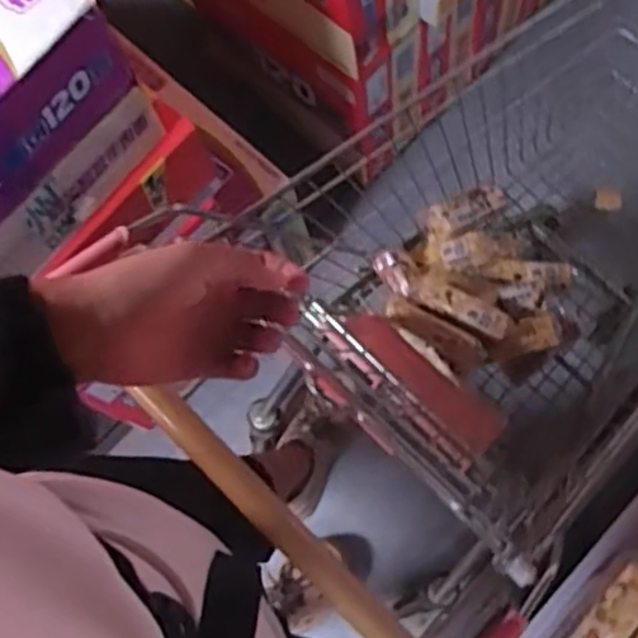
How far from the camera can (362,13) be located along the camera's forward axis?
3.944ft

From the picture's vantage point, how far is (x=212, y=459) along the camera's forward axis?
581 mm

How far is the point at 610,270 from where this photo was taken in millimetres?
1464

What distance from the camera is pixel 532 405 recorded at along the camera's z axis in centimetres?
108.6

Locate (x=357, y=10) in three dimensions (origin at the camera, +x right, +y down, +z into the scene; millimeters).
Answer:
(62, -457, 1202)

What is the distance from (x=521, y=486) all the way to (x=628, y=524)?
0.32m

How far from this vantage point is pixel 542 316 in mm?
1047

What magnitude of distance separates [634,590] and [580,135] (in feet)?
2.64

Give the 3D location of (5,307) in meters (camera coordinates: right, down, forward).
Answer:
(-0.166, -0.005, 0.437)

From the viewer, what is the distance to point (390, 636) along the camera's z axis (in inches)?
21.31

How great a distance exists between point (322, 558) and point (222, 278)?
8.98 inches

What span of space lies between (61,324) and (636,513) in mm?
570

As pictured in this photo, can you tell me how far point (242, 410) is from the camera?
1.46 metres

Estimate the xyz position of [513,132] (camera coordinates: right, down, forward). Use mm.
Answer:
(291, -274, 1161)

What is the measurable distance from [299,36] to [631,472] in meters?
0.95

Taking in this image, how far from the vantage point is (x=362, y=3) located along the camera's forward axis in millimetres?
1191

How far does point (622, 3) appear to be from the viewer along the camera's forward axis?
102.5cm

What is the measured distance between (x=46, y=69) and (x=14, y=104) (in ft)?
0.14
